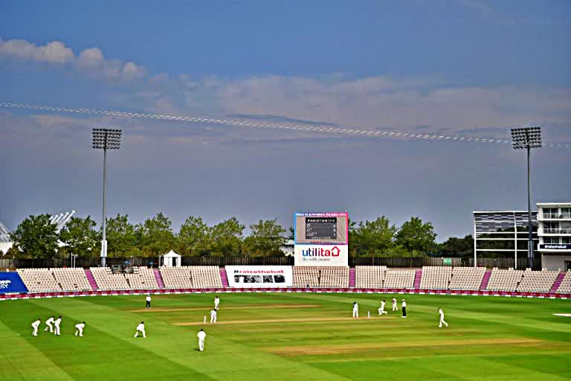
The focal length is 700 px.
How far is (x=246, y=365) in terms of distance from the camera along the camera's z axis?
34.7 meters

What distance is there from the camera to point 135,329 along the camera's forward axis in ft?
161

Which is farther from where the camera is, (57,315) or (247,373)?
(57,315)

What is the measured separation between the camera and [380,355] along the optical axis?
124 feet

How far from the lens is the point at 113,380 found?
1227 inches

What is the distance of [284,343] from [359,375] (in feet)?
34.0

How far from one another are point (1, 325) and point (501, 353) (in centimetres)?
3466

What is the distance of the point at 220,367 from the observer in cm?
3406

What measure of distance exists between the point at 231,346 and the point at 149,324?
529 inches

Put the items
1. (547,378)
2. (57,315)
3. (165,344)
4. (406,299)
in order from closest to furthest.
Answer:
(547,378)
(165,344)
(57,315)
(406,299)

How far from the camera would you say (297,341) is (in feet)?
141

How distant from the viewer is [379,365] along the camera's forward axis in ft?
115

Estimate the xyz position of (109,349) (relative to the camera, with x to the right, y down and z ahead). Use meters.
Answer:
(-9.93, 8.96, 39.78)

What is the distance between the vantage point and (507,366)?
3488cm

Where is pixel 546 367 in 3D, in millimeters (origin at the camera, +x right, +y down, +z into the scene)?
(12887, 8732, 34844)

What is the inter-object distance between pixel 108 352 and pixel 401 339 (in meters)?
17.8

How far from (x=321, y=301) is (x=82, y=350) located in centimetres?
3975

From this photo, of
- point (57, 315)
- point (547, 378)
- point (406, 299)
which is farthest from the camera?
point (406, 299)

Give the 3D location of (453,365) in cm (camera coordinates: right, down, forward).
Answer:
(835, 868, 3509)

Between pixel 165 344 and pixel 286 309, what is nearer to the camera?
pixel 165 344

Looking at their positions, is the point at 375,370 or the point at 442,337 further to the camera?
the point at 442,337

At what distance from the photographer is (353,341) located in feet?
141

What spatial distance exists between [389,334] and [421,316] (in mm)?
12461
